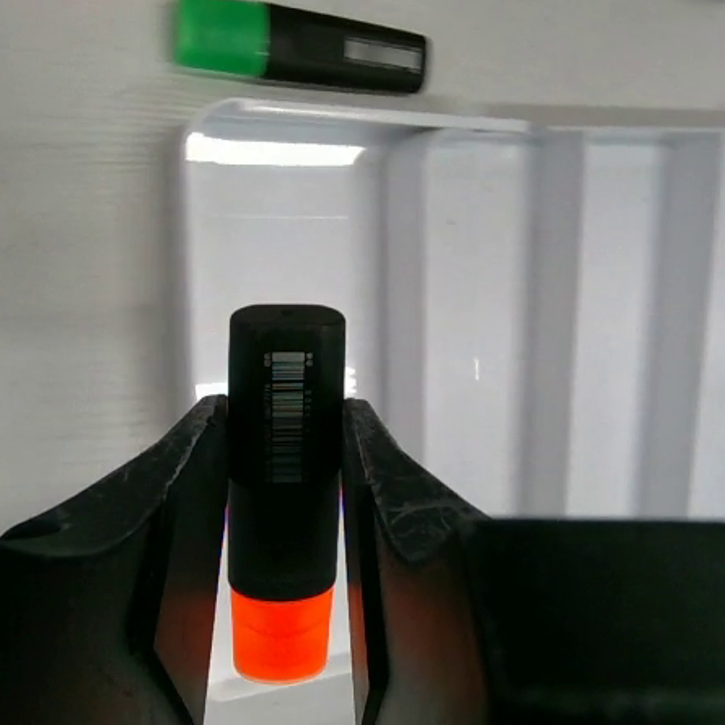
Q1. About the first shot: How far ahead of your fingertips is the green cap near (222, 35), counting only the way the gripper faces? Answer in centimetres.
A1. 15.4 centimetres

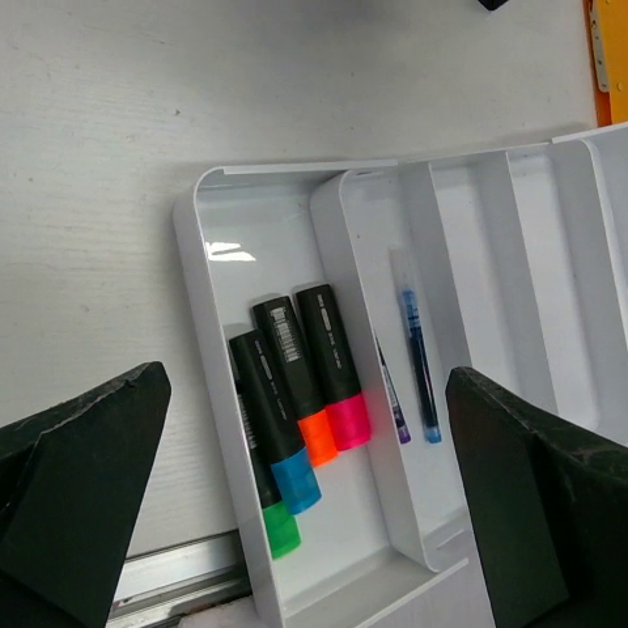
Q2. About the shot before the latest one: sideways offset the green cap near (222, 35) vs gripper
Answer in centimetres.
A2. 2.8 centimetres left

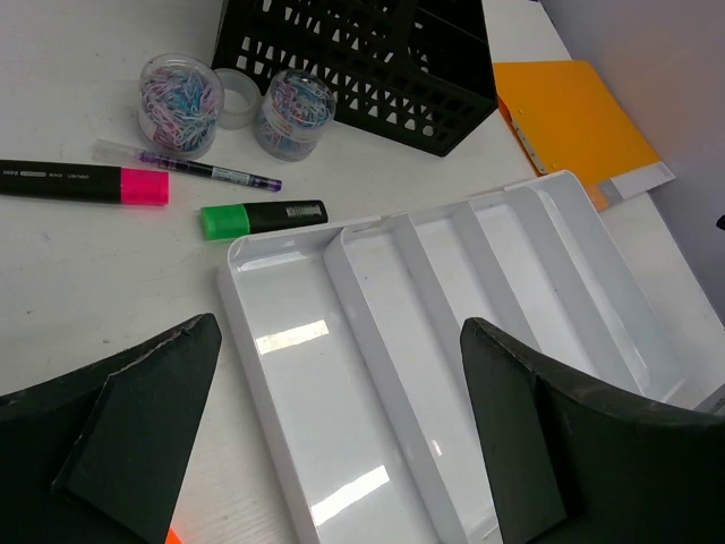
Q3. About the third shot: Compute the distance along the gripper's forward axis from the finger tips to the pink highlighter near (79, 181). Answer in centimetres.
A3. 15.7 centimetres

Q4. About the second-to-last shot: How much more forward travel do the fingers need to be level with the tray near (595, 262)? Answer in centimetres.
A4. 24.6 centimetres

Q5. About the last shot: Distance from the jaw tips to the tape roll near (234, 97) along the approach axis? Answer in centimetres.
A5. 29.4 centimetres

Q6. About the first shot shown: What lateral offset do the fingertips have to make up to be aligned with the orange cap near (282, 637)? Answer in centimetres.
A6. 0.1 centimetres left

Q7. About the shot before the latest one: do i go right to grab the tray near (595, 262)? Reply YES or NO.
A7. YES

